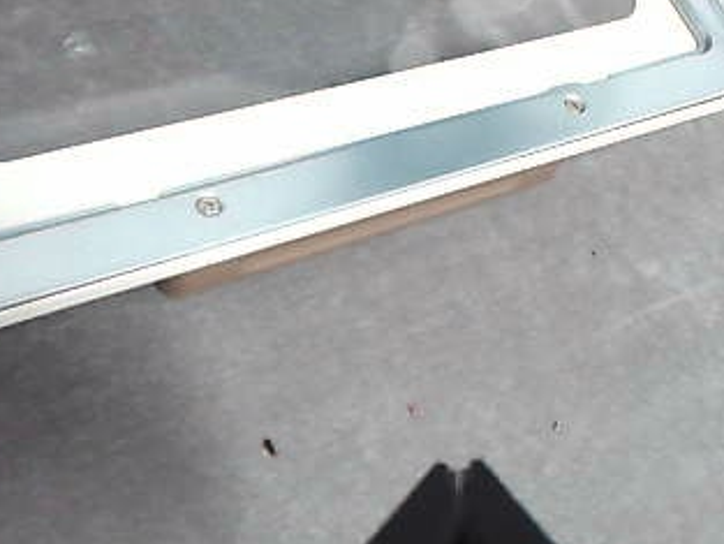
Depth reading at point column 331, row 339? No need to be exact. -> 12 inches
I want the one farther from the camera, point column 42, row 121 or point column 47, row 542. -> Point column 42, row 121
Estimate the distance from the camera to point column 588, row 82. No need to be exact. -> 13 inches
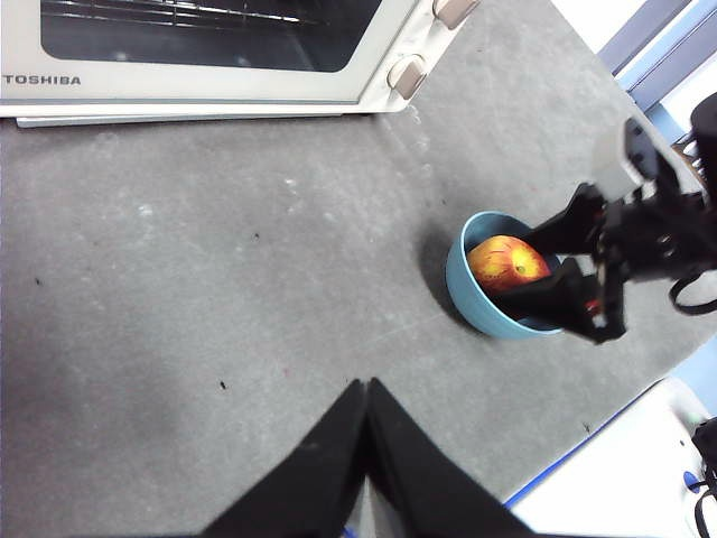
Depth reading at point column 573, row 317? No need to be exact. -> 15 inches
I want the one farther from the camera, point column 369, row 293 or point column 185, row 74. -> Point column 369, row 293
Estimate the distance from the camera to point column 590, row 150. No need to be exact. -> 30 inches
